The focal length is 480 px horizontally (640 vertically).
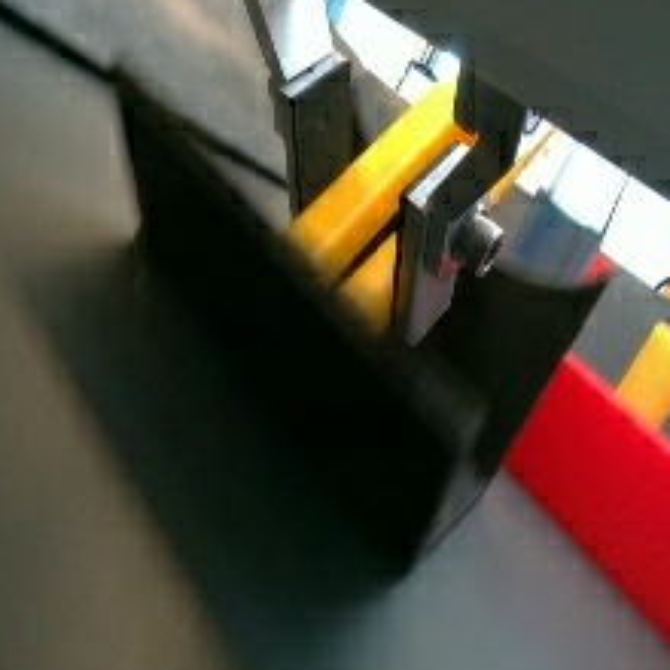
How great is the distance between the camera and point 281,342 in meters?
0.111

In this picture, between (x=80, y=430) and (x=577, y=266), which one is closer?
(x=80, y=430)

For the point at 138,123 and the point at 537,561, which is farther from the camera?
the point at 537,561

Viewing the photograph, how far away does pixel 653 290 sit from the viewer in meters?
0.524

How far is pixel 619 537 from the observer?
0.658 ft

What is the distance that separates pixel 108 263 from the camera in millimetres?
133

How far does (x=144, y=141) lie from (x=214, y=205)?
31 mm

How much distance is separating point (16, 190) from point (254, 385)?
0.077 metres

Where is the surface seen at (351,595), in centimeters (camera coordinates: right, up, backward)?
(0.3, -3.9, -9.4)

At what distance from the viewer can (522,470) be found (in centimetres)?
22.3

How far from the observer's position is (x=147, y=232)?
0.148 metres

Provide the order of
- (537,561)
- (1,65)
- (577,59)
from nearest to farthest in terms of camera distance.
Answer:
1. (577,59)
2. (537,561)
3. (1,65)

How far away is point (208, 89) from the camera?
0.376 metres

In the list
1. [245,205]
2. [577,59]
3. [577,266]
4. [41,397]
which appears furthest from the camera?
[577,266]

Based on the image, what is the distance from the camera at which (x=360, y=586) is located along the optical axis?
98 millimetres

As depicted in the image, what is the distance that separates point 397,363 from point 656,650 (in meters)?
0.168

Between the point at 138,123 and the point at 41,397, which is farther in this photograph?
the point at 138,123

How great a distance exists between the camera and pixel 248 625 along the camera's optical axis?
7.4 centimetres

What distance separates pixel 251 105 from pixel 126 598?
403mm

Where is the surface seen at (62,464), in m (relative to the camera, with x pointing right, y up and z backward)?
(-0.043, -0.015, -0.075)

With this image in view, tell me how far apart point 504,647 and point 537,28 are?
0.337 feet

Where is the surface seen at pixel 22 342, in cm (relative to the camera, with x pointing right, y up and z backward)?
(-5.9, -0.1, -9.0)

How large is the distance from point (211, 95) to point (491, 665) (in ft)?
1.193
